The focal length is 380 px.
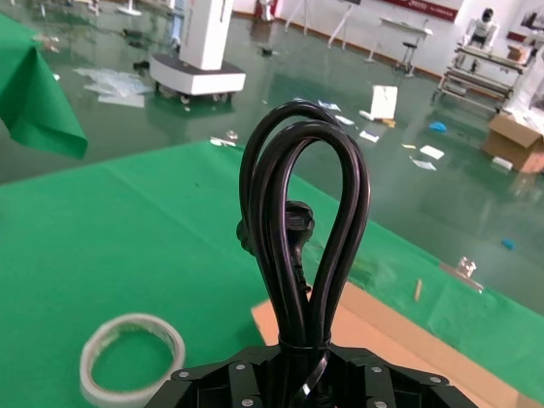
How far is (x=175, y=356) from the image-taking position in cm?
36.7

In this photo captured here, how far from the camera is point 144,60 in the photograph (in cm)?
364.9

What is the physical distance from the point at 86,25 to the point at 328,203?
4.57 meters

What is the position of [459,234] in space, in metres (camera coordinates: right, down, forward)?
(1.211, 0.198, 2.404)

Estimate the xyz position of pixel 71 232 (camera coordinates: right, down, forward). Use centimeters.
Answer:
(-25.4, 3.6, 48.9)

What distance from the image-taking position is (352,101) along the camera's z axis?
432.6 cm

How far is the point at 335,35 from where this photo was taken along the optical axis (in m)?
7.36

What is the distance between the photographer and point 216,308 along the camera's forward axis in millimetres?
444

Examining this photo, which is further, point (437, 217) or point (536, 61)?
point (536, 61)

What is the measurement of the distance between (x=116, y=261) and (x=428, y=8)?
7.68m

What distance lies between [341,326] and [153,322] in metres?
0.21

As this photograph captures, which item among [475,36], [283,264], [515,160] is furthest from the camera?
[475,36]

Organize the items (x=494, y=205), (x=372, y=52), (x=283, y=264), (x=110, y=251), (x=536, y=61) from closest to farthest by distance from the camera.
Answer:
1. (x=283, y=264)
2. (x=110, y=251)
3. (x=494, y=205)
4. (x=536, y=61)
5. (x=372, y=52)

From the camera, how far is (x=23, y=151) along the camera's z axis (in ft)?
6.36

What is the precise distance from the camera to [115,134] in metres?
2.34

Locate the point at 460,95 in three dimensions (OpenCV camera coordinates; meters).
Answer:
(3.114, -1.787, 6.112)

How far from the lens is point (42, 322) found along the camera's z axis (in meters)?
0.38

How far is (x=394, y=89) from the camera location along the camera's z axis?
3.75 m

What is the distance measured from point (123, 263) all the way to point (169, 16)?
6243 mm

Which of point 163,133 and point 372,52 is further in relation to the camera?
point 372,52

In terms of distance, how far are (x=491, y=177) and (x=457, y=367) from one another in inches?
139.04

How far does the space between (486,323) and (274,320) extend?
0.34 meters

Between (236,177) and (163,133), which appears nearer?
(236,177)
